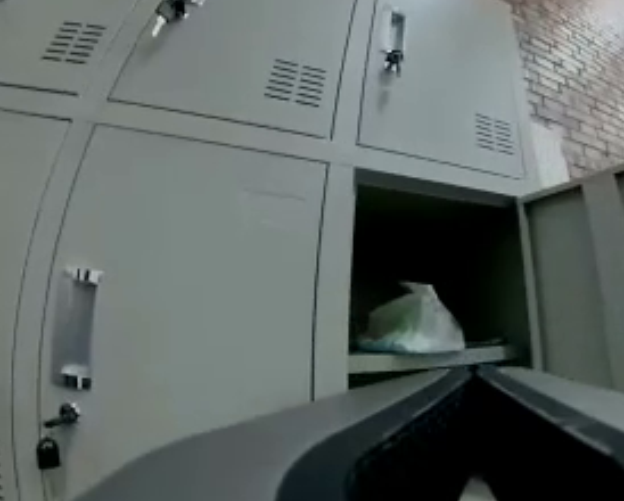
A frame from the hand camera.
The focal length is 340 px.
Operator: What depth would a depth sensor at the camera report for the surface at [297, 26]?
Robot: 42.7 centimeters
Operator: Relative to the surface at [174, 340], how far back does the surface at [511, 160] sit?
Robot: 9.8 centimeters
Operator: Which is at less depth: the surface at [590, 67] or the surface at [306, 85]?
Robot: the surface at [306, 85]
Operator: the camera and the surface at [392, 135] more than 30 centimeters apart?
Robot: yes
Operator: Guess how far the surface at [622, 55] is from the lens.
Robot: 122.8 centimeters
